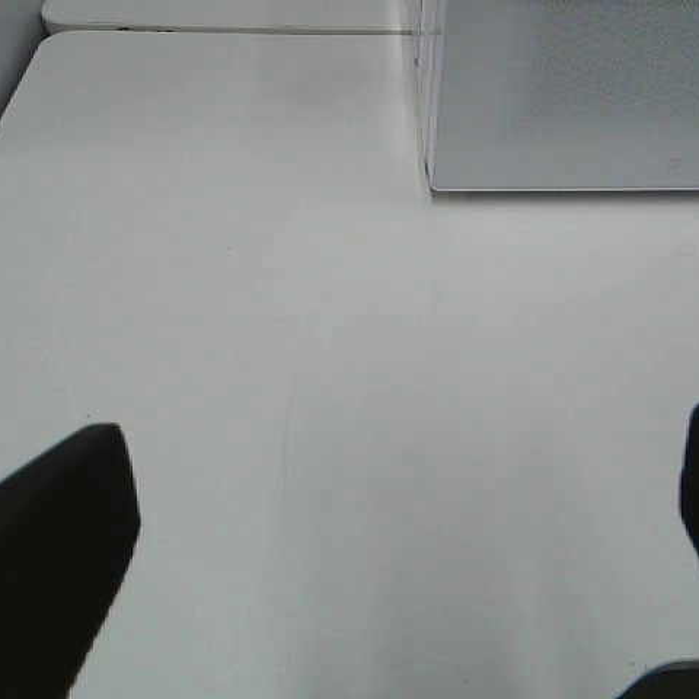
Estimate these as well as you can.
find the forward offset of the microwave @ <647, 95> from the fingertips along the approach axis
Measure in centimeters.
It's 39.2 centimeters.
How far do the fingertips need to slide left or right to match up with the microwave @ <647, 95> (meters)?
Just about 0.161 meters right.
